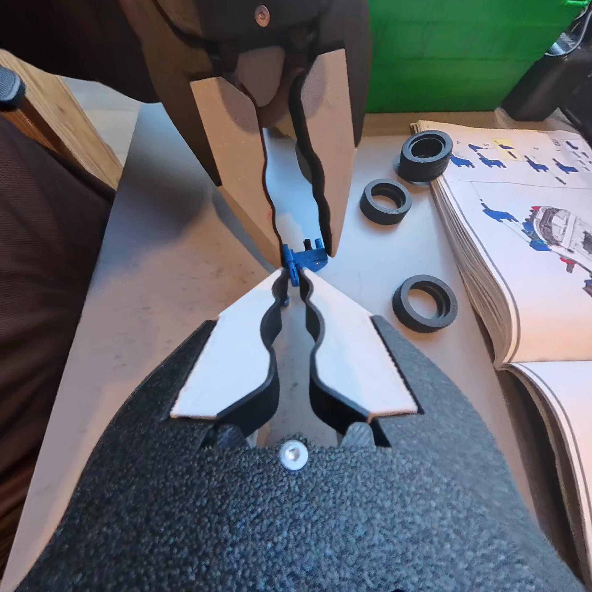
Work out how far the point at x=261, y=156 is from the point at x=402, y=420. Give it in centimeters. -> approximately 12.5 cm
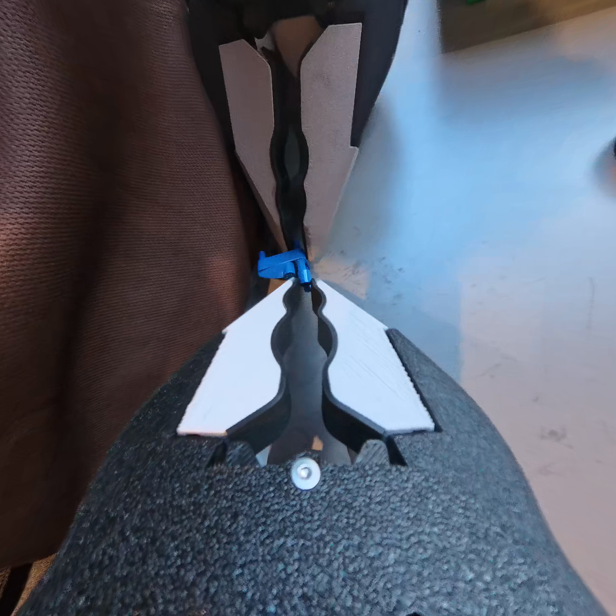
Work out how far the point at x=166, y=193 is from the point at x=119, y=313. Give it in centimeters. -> approximately 6.1 cm
